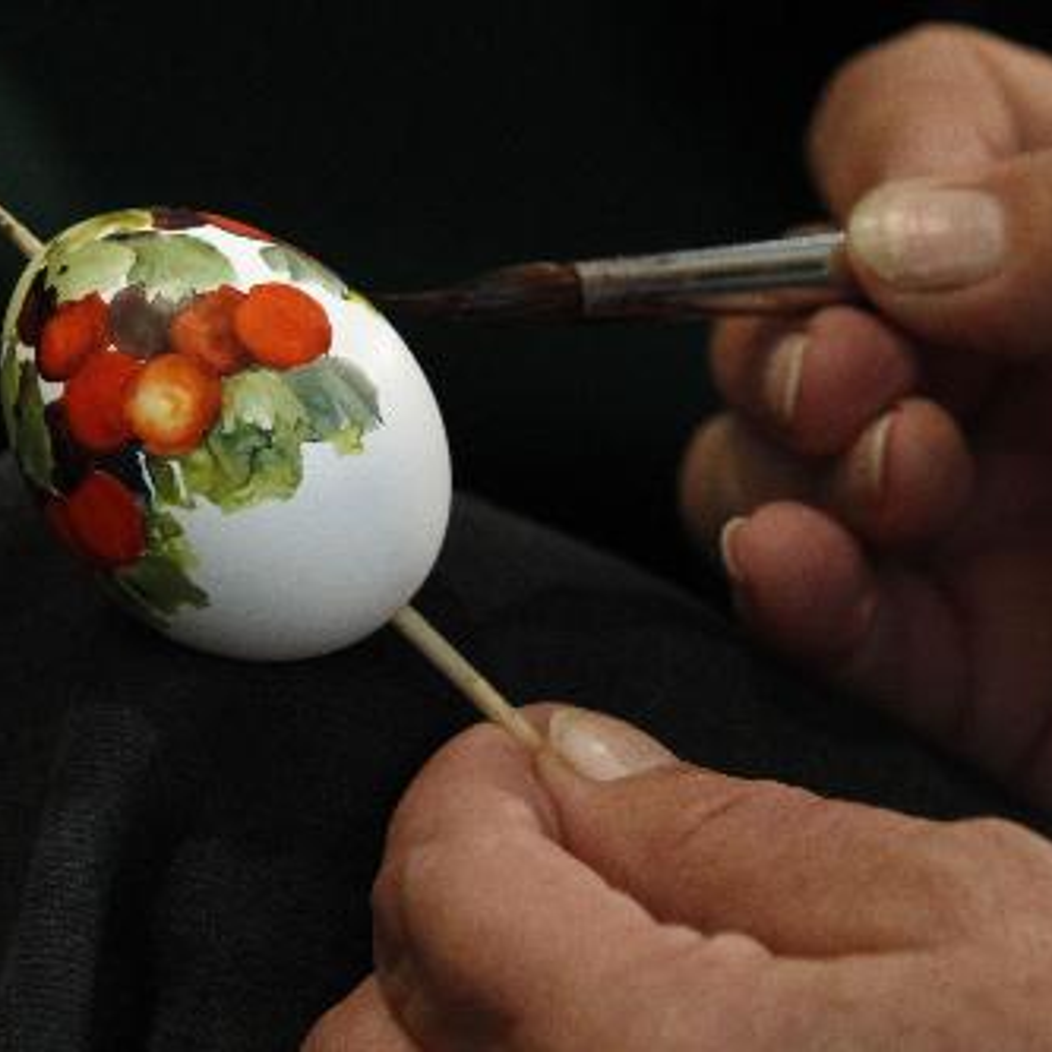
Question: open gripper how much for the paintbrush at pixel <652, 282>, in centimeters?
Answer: 0.7 centimeters.

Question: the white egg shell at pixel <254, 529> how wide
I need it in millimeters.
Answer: 41 millimeters.

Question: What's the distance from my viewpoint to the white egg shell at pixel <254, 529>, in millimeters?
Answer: 270 millimeters.

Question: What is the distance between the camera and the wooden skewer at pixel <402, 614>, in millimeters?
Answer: 288 millimeters.

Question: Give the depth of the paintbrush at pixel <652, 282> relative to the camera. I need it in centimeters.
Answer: 32.7 centimeters.

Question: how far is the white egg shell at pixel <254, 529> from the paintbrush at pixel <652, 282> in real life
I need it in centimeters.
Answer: 7.7 centimeters.

